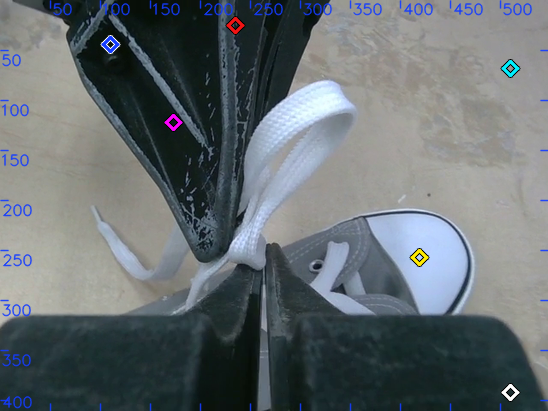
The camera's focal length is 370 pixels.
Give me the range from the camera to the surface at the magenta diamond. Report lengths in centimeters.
About 11.5 cm from the camera.
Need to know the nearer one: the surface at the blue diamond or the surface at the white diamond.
Closer: the surface at the white diamond
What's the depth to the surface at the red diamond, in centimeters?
9.9 cm, roughly.
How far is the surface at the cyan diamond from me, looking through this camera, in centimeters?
34.8 cm from the camera.
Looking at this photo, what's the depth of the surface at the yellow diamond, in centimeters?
Approximately 20.4 cm.
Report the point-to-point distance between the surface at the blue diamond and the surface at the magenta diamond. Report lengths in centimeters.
It's about 3.2 cm.
